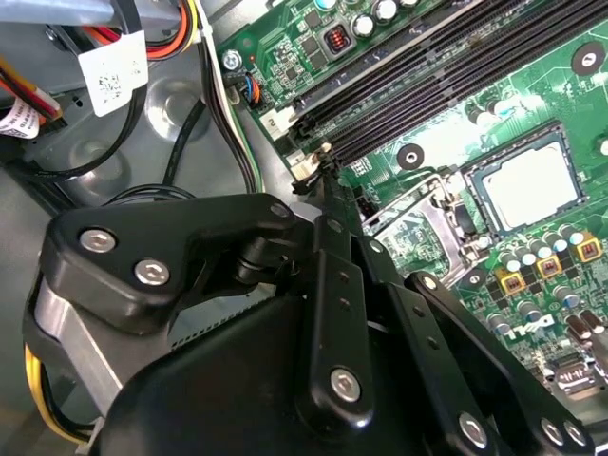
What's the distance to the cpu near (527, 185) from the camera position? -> Approx. 0.160 metres
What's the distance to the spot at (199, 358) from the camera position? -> Approx. 0.063 metres
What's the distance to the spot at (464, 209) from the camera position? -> Approx. 0.171 metres
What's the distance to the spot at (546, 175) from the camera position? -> Approx. 0.158 metres
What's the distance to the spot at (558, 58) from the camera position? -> Approx. 0.144 metres
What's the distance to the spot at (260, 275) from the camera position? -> Approx. 0.113 metres
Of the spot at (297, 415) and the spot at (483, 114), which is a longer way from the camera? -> The spot at (483, 114)
